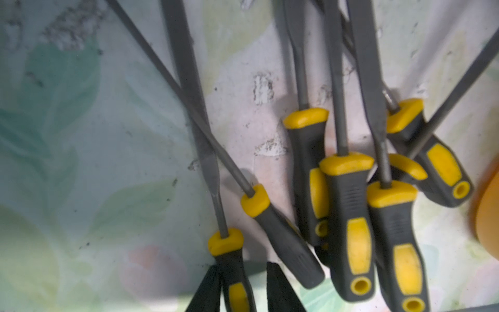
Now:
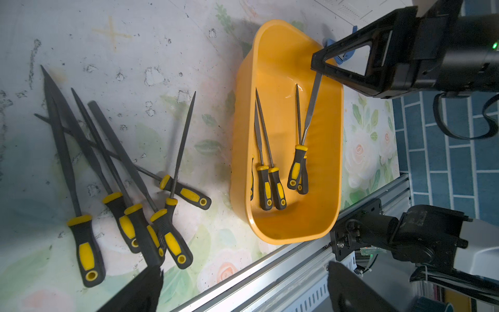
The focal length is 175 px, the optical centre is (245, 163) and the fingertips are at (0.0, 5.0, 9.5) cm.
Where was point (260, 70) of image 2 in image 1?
out of view
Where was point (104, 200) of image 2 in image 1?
[287, 120]
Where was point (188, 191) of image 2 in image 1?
[443, 155]
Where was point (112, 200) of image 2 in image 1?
[305, 125]
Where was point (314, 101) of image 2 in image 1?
out of view
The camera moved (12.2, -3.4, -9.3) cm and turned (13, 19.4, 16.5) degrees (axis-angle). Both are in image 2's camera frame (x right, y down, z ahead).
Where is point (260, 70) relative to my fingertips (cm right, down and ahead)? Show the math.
In image 1: out of view, so can't triangulate
Depth ≈ 25.9 cm
Right of the camera ≈ 2.2 cm
Down from the camera ≈ -12.9 cm
Offset = (right, down, depth) - fingertips = (2.2, -12.9, 25.9) - (0.0, 5.0, 9.5) = (2.2, -17.9, 16.4) cm
Between the fingers? no
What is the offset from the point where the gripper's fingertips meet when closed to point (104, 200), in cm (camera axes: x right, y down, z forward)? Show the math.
In image 1: (287, 120)
Lens distortion: small
Without the rotation = (287, 120) rotated by (-13, -19.4, -16.5) degrees = (219, 159)
Shift in x = 219 - 104 = 115 px
Pixels from centre = 219 - 245 = -26 px
Depth = (focal length · move right - pixels from centre · move ahead) / shift = (175 · 12.2 - (-26) · (-9.3)) / 115 = (2135 - 241.8) / 115 = 1893.2 / 115 = 16.5 cm
Right of the camera ≈ -13.3 cm
Down from the camera ≈ 3.3 cm
Offset = (right, down, depth) - fingertips = (-13.3, 3.3, 16.5) - (0.0, 5.0, 9.5) = (-13.3, -1.7, 7.0) cm
Between the fingers? no
